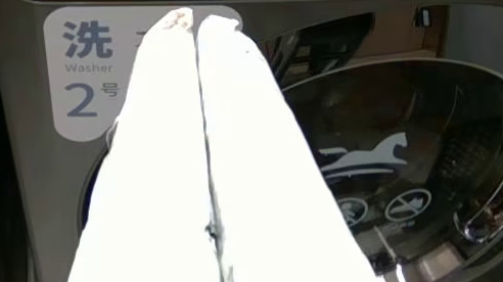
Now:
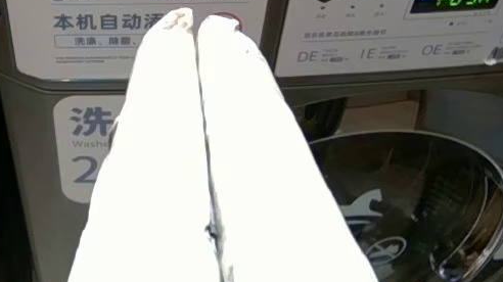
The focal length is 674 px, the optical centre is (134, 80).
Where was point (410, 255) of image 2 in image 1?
[436, 211]
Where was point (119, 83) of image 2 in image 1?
out of view
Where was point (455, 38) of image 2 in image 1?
out of view
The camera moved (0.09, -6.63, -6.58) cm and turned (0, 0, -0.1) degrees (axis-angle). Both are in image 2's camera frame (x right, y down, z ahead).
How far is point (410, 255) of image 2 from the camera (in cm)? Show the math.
In image 1: (436, 211)
Lens distortion: small
Without the rotation = (436, 211) rotated by (0, 0, 0.1) degrees = (436, 212)
Shift in y = 212 - 255 = -43 px
Pixels from centre = 212 - 80 = 132 px
Depth = (focal length * move down - pixels from centre * move ahead) / shift = (674 * (-6.63) - 132 * (-6.58)) / (-43) = (-4468.62 - (-868.56)) / (-43) = -3600.06 / (-43) = 83.7 cm
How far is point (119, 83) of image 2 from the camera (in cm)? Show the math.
In image 1: out of view, so can't triangulate
Depth ~ 55.2 cm
